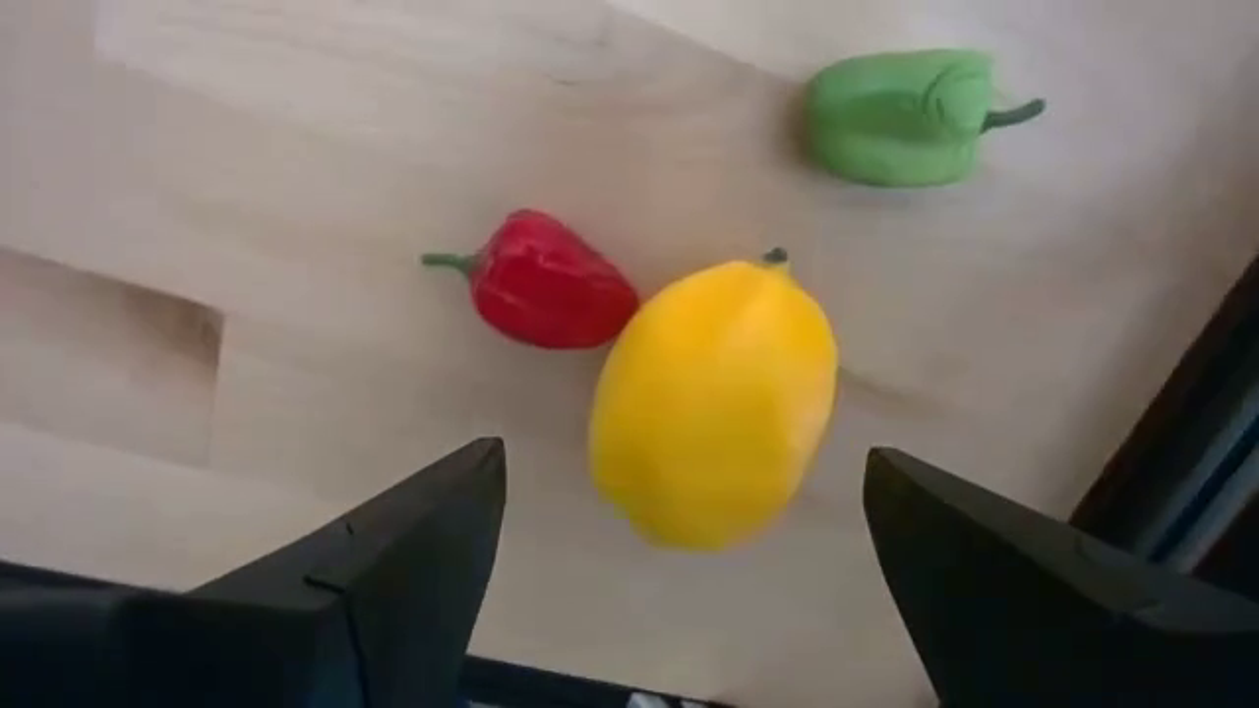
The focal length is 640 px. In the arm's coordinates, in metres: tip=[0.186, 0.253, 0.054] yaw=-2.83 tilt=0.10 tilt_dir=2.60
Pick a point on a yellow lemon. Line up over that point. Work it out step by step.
Yellow lemon: at (713, 402)
Where the gripper would land: (685, 427)
Error right in the image ≈ 0.005 m
Error up in the image ≈ 0.005 m
Image right, in the arm's axes = (cos(yaw), sin(yaw)) = (cos(-2.83), sin(-2.83)) = (-0.952, -0.307)
Image up, in the arm's axes = (-sin(yaw), cos(yaw)) = (0.307, -0.952)
Move = error right × image right + error up × image up = 0.005 × (-0.952, -0.307) + 0.005 × (0.307, -0.952) = (-0.003, -0.006) m
Target = tip + move = (0.186, 0.253) + (-0.003, -0.006) = (0.183, 0.247) m
Length of the move = √((-0.003)² + (-0.006)²) = 0.007 m
Already lined up (within 0.02 m)? 0.007 < 0.02, so yes
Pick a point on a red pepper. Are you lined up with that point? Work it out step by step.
Red pepper: at (536, 282)
Where the gripper would land: (685, 427)
Error right in the image ≈ -0.029 m
Error up in the image ≈ 0.021 m
Image right, in the arm's axes = (cos(yaw), sin(yaw)) = (cos(-2.83), sin(-2.83)) = (-0.952, -0.307)
Image up, in the arm's axes = (-sin(yaw), cos(yaw)) = (0.307, -0.952)
Move = error right × image right + error up × image up = -0.029 × (-0.952, -0.307) + 0.021 × (0.307, -0.952) = (0.034, -0.011) m
Target = tip + move = (0.186, 0.253) + (0.034, -0.011) = (0.220, 0.242) m
Length of the move = √(0.034² + (-0.011)²) = 0.036 m
Lined up (within 0.02 m)? 0.036 ≥ 0.02, so no
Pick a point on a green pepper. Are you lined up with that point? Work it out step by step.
Green pepper: at (903, 118)
Where the gripper would land: (685, 427)
Error right in the image ≈ 0.044 m
Error up in the image ≈ 0.053 m
Image right, in the arm's axes = (cos(yaw), sin(yaw)) = (cos(-2.83), sin(-2.83)) = (-0.952, -0.307)
Image up, in the arm's axes = (-sin(yaw), cos(yaw)) = (0.307, -0.952)
Move = error right × image right + error up × image up = 0.044 × (-0.952, -0.307) + 0.053 × (0.307, -0.952) = (-0.026, -0.064) m
Target = tip + move = (0.186, 0.253) + (-0.026, -0.064) = (0.160, 0.189) m
Length of the move = √((-0.026)² + (-0.064)²) = 0.069 m
Lined up (within 0.02 m)? 0.069 ≥ 0.02, so no
